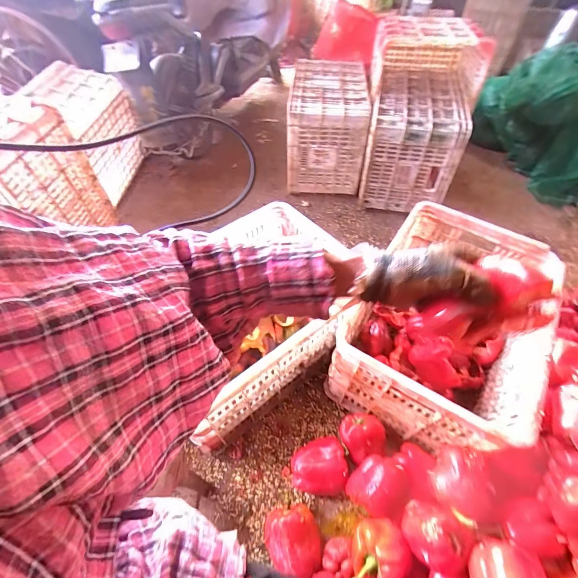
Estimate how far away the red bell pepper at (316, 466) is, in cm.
70.7
